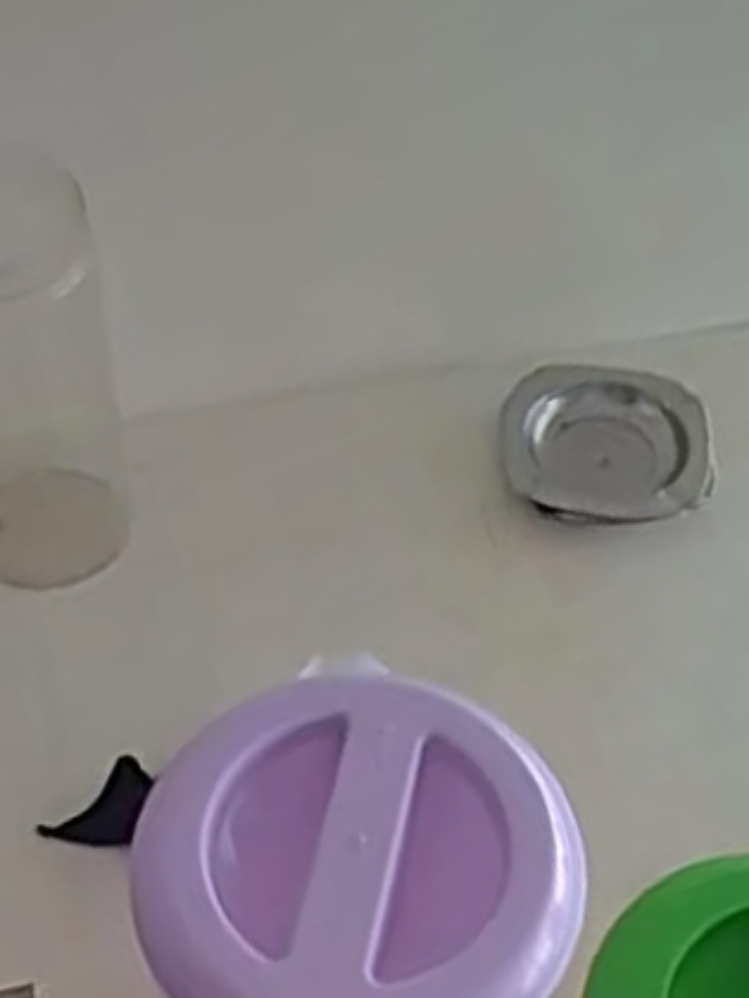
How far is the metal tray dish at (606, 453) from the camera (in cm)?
83.6
